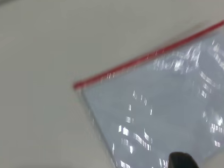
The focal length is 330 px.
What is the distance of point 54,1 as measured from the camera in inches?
22.58

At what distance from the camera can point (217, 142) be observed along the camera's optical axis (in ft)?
1.835

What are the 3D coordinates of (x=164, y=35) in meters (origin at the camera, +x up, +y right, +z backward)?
(0.085, 0.093, -0.588)

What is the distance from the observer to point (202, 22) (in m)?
0.606

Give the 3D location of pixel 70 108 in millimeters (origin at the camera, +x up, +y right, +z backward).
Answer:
(-40, -67, -535)

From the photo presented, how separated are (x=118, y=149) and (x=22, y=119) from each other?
16.0 cm

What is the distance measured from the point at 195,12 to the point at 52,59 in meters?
0.271

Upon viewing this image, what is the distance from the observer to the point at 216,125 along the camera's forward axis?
0.566m

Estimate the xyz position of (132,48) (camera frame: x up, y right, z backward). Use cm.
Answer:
(6.1, 3.5, -57.2)

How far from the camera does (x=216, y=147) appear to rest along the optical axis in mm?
557

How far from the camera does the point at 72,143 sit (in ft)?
1.715

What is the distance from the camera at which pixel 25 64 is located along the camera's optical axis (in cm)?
54.1

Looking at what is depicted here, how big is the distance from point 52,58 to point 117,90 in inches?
4.75

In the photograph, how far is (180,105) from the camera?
0.563 m

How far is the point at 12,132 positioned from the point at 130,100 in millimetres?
198

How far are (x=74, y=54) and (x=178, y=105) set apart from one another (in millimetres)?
196

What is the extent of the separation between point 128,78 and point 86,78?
7.3cm

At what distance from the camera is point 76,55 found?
555 millimetres
